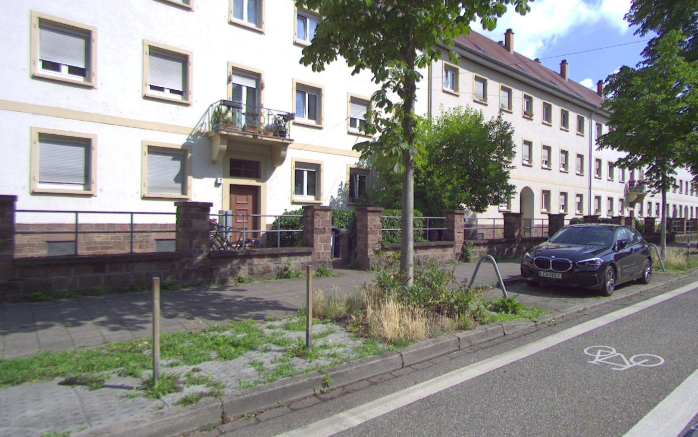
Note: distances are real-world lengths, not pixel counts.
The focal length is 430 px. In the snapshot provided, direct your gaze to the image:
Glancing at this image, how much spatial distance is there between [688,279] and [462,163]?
8689 millimetres

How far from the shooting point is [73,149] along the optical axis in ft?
40.4

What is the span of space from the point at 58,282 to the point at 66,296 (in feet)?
0.82

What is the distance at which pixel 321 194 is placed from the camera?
57.3 ft

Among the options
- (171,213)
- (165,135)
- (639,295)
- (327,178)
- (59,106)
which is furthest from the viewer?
(327,178)

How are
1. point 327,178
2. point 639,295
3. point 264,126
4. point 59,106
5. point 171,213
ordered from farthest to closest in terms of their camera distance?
point 327,178
point 264,126
point 59,106
point 639,295
point 171,213

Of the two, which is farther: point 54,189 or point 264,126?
point 264,126

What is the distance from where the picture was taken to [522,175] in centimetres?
2723

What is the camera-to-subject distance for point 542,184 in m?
28.9

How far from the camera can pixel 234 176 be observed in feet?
49.6

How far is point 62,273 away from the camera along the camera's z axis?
697 centimetres

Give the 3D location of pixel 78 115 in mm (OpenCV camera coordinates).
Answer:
(-7605, -2792, 12240)

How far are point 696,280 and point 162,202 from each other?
605 inches

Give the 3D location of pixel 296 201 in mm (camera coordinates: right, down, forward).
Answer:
(-2012, -645, 16657)

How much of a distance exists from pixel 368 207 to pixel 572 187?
26549 millimetres

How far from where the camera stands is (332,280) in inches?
365

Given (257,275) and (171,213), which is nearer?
(171,213)

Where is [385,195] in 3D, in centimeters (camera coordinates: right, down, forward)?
(148, -87, 1714)

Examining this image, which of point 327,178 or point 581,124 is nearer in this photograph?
point 327,178

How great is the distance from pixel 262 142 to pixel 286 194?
2128 millimetres

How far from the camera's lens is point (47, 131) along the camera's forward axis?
11788 mm

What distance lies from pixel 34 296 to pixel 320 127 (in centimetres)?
1220

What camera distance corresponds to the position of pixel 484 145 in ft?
58.7
